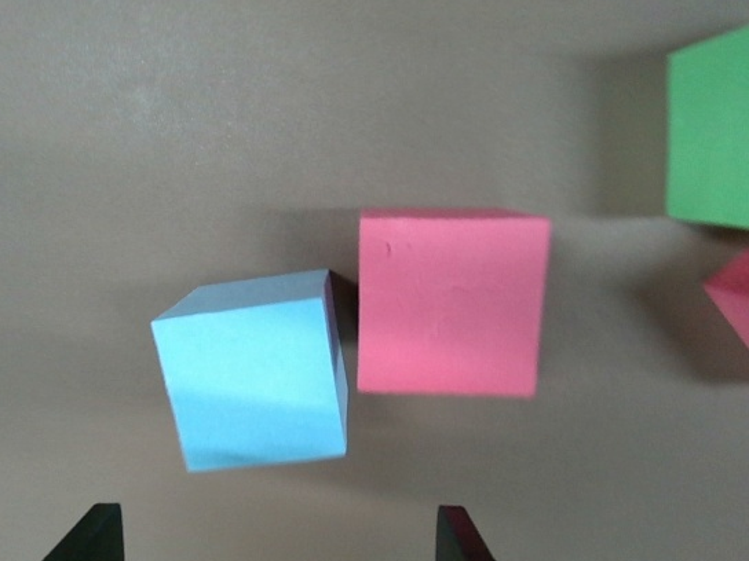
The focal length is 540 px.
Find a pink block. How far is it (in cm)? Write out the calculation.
Location: (450, 277)
Opposite edges: (360, 298), (542, 304)
Size in pixels = √((542 − 360)² + (304 − 298)²) = 182 px
True size ≈ 5.8 cm
Depth = focal length × true size ÷ size in pixels = 540 × 5.8 ÷ 182 = 17.2 cm
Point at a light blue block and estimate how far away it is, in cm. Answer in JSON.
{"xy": [248, 348], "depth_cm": 18.0}
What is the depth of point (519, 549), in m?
0.264
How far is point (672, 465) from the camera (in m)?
0.247
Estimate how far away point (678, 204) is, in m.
0.208
